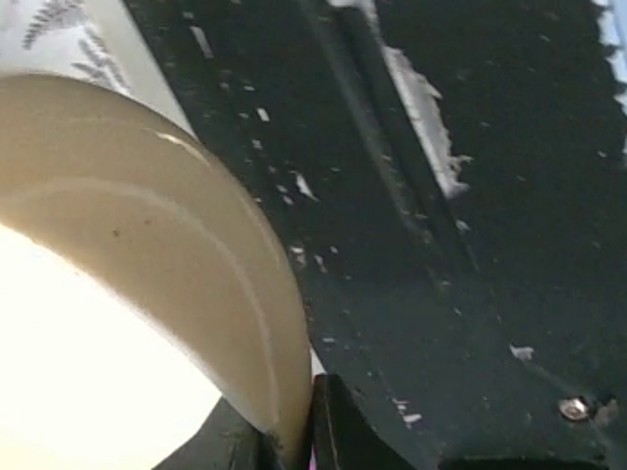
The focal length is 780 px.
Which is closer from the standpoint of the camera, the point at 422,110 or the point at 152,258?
the point at 152,258

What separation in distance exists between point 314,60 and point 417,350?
0.116 m

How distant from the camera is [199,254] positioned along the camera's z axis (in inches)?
4.32

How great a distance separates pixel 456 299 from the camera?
10.62 inches

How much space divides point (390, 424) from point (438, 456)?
2.5 centimetres

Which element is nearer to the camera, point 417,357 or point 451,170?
point 451,170

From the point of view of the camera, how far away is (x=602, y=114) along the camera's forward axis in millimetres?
213

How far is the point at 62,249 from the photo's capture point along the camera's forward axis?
93 mm

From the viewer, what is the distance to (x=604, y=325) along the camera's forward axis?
249mm

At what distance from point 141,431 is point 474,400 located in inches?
6.20

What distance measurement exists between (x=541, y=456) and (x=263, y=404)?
217mm

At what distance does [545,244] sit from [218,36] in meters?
0.122

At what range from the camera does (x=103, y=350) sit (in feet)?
0.572

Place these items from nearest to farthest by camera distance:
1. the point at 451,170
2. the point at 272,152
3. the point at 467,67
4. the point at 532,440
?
the point at 467,67
the point at 451,170
the point at 272,152
the point at 532,440

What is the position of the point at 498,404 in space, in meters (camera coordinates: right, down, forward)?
(0.069, 0.064, 0.289)

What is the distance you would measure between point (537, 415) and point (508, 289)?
0.192ft

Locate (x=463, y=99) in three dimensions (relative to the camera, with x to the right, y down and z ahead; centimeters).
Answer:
(4.3, -3.9, 22.7)

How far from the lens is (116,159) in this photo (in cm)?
11.1

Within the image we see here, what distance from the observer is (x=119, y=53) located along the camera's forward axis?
27.3 centimetres

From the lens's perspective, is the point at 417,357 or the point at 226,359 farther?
the point at 417,357

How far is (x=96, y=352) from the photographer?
175 mm

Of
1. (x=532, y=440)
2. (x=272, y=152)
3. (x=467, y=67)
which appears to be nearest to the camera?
(x=467, y=67)

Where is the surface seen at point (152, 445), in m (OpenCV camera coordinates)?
(-0.036, 0.048, 0.172)
